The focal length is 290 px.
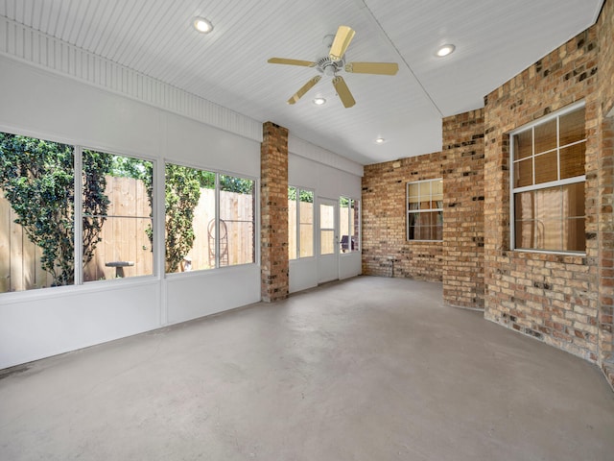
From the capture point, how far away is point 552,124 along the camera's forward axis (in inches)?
136

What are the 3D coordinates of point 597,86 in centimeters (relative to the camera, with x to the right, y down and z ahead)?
(289, -143, 285)

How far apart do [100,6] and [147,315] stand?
11.2ft

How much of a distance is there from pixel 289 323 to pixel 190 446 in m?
2.43

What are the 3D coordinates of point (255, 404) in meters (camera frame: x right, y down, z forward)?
(-0.40, 1.35, 2.22)

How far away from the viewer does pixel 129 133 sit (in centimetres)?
369

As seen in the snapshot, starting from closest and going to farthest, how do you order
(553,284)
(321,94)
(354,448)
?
(354,448) < (553,284) < (321,94)

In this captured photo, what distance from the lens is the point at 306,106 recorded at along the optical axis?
4.58m

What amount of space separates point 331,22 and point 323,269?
17.8 ft

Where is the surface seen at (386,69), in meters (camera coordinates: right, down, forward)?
(0.76, -1.55, 2.75)

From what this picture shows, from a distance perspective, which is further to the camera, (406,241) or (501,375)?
(406,241)

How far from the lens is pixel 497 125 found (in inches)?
161

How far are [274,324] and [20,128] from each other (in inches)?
143

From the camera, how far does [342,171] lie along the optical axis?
7.95m

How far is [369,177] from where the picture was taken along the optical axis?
344 inches

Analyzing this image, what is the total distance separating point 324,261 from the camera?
7.31 meters

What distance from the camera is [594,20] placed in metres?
2.79

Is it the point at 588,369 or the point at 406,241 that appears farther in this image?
the point at 406,241

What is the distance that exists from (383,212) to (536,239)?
4.91 metres

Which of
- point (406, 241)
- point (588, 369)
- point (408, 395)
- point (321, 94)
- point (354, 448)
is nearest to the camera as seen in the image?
point (354, 448)

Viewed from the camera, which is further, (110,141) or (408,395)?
(110,141)

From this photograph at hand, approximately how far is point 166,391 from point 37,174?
2.65 metres

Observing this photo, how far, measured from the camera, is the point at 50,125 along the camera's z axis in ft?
10.2
